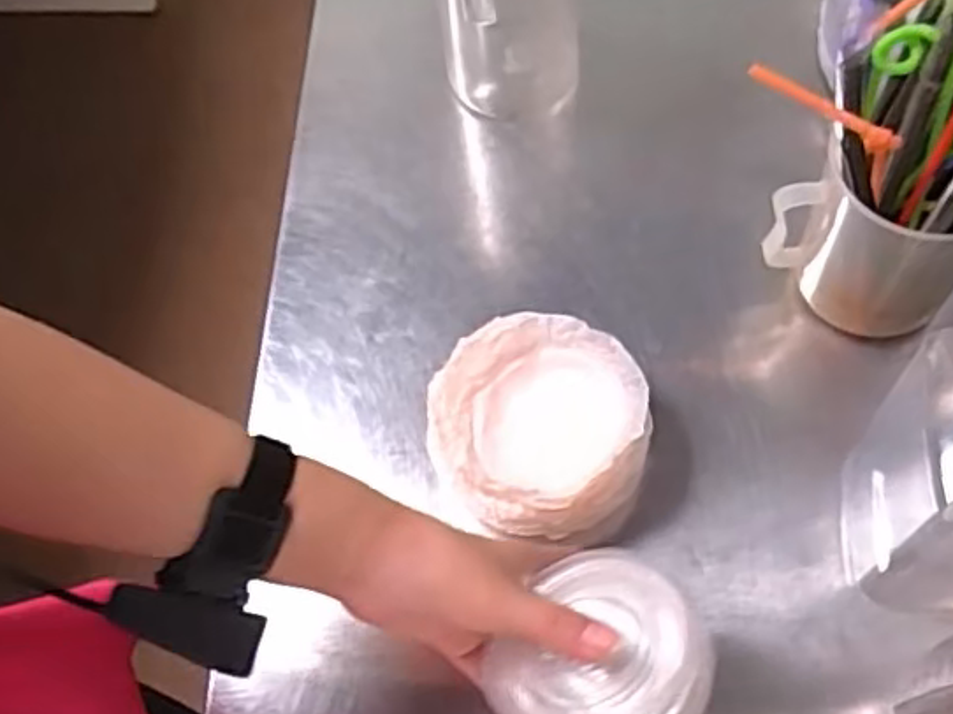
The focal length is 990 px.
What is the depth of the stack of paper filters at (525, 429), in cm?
61.7
